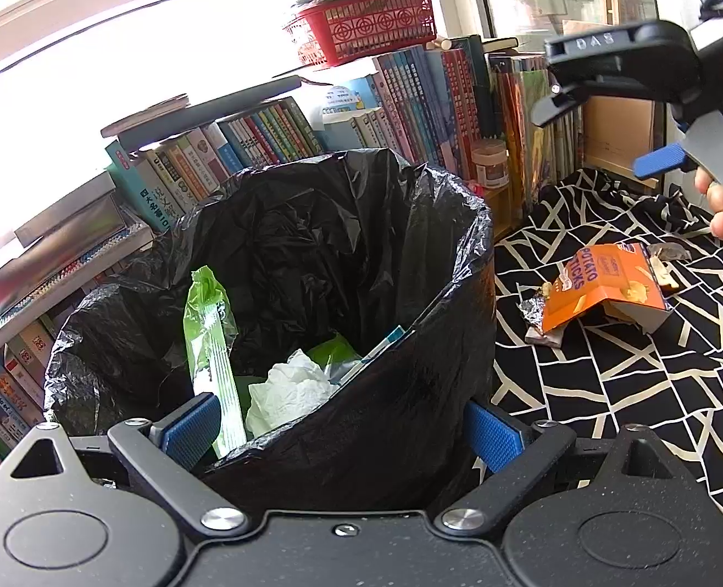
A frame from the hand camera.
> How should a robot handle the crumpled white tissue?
Pinch it gently from above and lift it slowly, since it is soft and could tear.
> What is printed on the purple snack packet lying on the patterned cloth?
The snack packet is orange rather than purple, and it reads "Potato Sticks".
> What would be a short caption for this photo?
Gripper at a lined trash bin
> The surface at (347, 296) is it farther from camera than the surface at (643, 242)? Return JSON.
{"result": false}
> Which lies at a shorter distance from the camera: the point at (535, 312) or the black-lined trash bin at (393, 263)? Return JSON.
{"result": "black-lined trash bin"}
